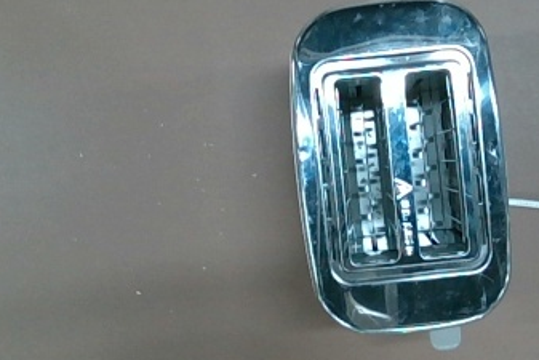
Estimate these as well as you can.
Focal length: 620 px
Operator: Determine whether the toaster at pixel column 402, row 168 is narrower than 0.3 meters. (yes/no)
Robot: Yes.
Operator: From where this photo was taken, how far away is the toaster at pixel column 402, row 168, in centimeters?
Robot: Approximately 46.1 centimeters.
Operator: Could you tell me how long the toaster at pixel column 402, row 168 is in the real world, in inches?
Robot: Approximately 9.6 inches.
